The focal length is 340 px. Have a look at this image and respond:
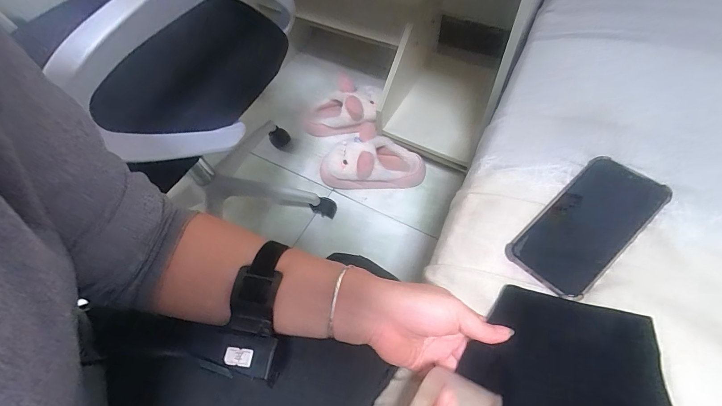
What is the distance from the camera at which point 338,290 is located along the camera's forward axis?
0.290m

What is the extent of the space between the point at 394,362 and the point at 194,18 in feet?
2.360

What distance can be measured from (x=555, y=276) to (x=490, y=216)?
9.0 centimetres

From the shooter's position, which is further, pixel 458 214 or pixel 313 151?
pixel 313 151

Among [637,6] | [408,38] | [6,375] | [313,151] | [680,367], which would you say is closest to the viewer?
[6,375]

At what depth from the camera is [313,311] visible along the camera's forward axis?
0.286 meters

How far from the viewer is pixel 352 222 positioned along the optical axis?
0.894 m

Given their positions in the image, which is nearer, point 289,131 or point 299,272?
point 299,272

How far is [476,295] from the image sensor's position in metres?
0.347

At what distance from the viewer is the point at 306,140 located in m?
1.051

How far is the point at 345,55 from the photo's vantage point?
1117 mm

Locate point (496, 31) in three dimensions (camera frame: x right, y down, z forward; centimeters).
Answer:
(41.3, -52.2, 104.2)

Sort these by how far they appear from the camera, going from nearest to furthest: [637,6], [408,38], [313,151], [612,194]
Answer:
[612,194] → [637,6] → [408,38] → [313,151]

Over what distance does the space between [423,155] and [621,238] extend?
611 mm

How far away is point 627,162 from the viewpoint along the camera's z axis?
1.204 ft

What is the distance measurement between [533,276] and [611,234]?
0.087 metres

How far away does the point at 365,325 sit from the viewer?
0.284 m

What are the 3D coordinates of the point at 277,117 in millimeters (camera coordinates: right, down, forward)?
(-263, -271, 1083)

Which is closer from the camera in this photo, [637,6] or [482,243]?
[482,243]

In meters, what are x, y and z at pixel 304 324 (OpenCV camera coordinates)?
(-0.047, 0.102, 0.288)

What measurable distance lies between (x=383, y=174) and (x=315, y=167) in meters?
0.217

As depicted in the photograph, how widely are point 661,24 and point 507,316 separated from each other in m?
0.429

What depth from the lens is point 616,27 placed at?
0.448 meters
